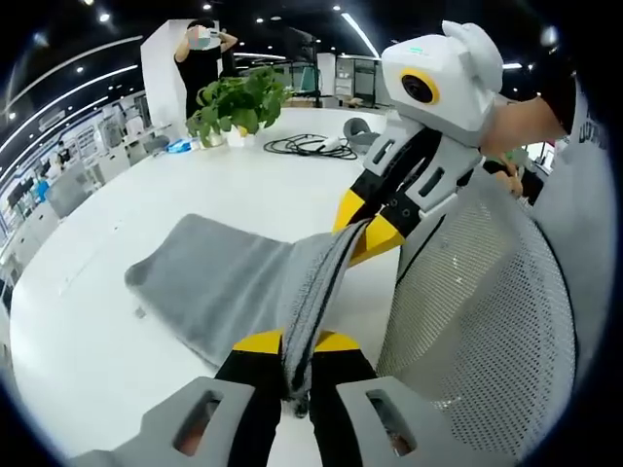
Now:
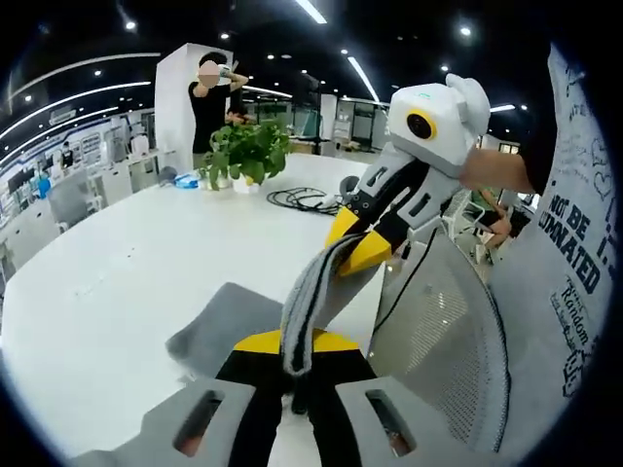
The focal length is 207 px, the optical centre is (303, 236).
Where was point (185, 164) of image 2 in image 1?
[180, 134]
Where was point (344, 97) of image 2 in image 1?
[342, 55]
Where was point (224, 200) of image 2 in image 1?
[218, 156]
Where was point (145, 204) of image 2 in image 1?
[137, 176]
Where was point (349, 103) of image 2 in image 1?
[349, 60]
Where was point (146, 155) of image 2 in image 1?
[142, 133]
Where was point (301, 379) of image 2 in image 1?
on the gripper
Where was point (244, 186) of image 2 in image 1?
[238, 138]
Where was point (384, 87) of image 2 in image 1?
[383, 42]
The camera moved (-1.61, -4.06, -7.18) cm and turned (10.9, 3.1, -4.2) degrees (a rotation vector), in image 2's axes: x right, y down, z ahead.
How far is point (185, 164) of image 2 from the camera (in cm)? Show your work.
Same point in image 1: (180, 134)
Lens distortion: too large to triangulate
Depth ≈ 271.5 cm
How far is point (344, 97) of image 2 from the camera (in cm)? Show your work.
Same point in image 1: (342, 55)
Lens distortion: too large to triangulate
Depth ≈ 531.9 cm
